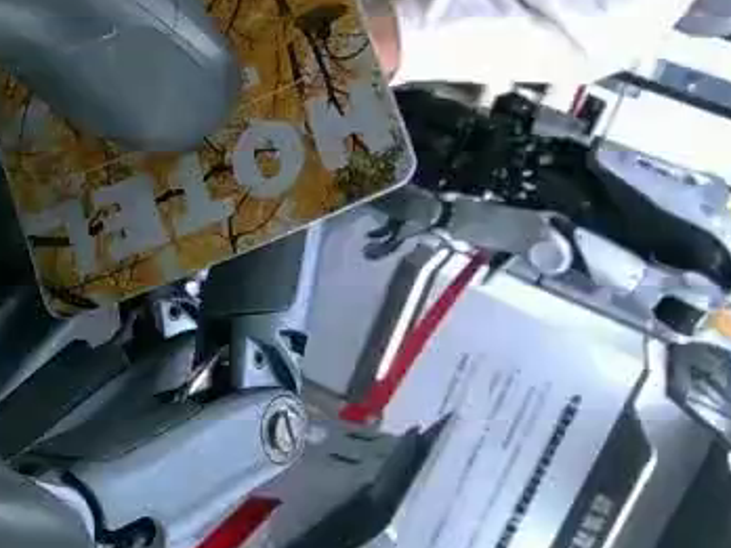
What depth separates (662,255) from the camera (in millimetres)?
1940

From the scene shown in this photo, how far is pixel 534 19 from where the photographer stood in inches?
35.88

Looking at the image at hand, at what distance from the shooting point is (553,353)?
677.1cm

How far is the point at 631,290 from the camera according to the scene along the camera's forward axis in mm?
1903

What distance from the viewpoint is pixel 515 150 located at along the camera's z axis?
82.79 inches

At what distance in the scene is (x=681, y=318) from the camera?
1912 millimetres

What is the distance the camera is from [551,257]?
193.0cm

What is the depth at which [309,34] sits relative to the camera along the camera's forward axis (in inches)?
4.62

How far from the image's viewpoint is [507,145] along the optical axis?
2087 mm
